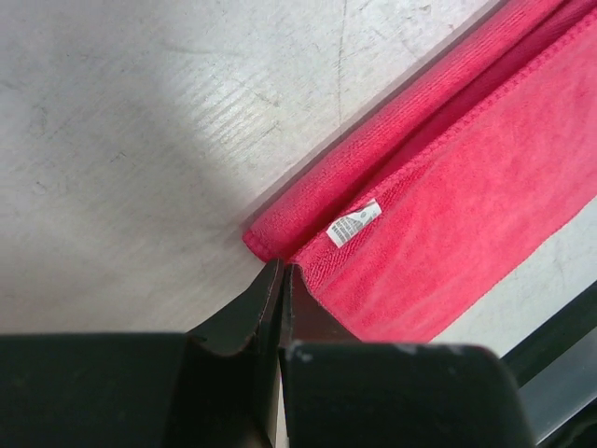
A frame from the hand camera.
Operator: What's the z-distance of point (x=384, y=290) from the camera?
Robot: 220 millimeters.
Operator: From where this photo was taken, how far away is point (x=458, y=52)?
Robot: 160 millimeters.
Operator: Check which of point (x=204, y=119) and point (x=129, y=45) is farther from the camera.
Robot: Point (x=204, y=119).
Operator: distance camera point (x=282, y=274)
Robot: 126 millimeters.
Operator: What distance separates point (x=508, y=338) from the camera?
Robot: 371 millimeters.
